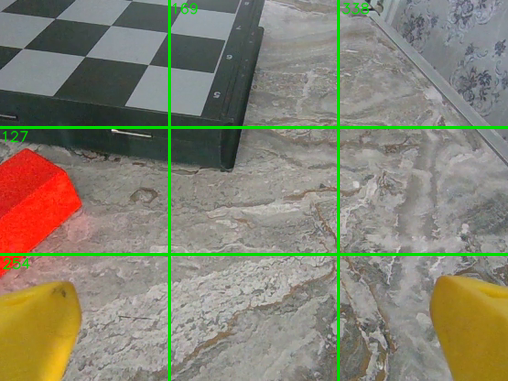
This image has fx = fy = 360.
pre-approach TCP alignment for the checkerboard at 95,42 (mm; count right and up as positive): (-101, 44)
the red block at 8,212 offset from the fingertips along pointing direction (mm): 61
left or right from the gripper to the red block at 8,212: left
